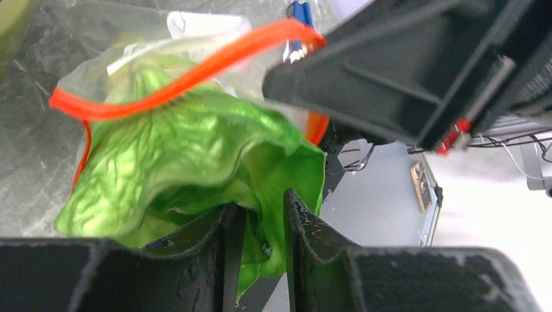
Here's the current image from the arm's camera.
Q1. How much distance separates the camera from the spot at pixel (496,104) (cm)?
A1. Approx. 12.2 cm

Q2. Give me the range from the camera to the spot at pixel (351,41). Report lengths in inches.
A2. Approx. 4.6 in

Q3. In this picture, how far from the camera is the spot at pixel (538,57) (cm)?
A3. Approx. 11.2 cm

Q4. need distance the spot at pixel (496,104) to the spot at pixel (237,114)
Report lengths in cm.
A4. Approx. 11.5 cm

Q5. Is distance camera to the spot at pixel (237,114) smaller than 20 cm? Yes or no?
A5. Yes

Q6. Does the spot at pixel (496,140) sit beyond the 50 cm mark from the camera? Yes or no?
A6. Yes

